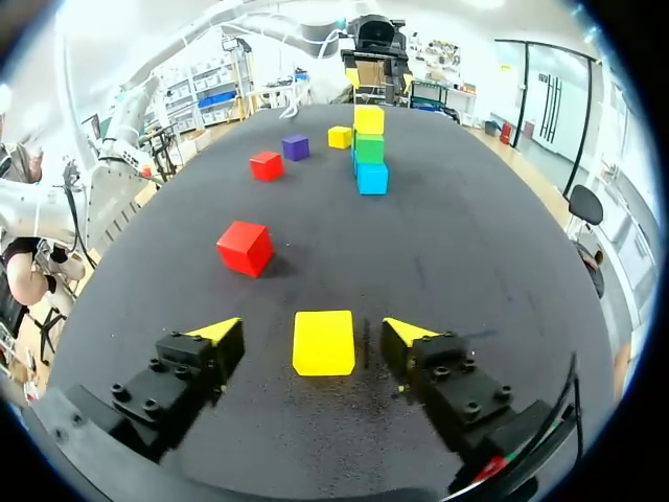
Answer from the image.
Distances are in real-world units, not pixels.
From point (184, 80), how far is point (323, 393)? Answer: Approx. 542.9 centimetres
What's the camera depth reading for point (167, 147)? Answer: Approx. 115.6 centimetres
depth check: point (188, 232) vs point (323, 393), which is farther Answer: Point (188, 232)
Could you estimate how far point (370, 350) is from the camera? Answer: Approx. 12.2 centimetres
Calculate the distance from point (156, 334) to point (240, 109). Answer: Approx. 460.1 centimetres
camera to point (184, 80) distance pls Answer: Approx. 304.1 centimetres
